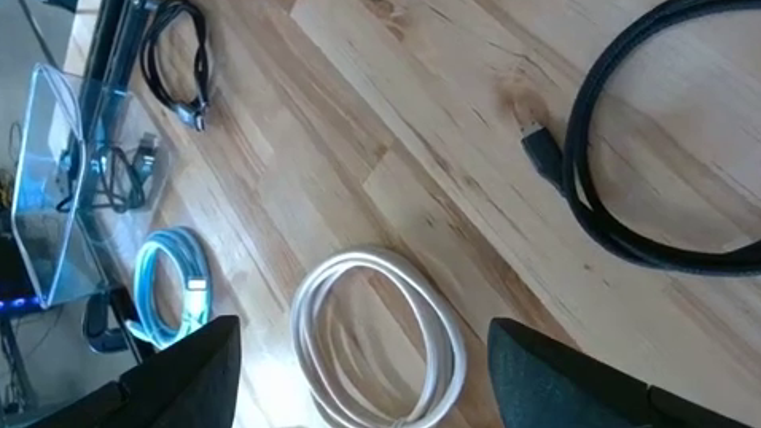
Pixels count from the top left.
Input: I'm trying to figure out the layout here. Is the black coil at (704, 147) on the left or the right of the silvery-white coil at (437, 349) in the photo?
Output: Right.
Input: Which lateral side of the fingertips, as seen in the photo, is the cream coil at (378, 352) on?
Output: Right.
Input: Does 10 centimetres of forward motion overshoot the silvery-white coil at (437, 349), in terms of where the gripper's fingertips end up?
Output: No.
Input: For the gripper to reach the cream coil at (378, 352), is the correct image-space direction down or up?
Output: Down.
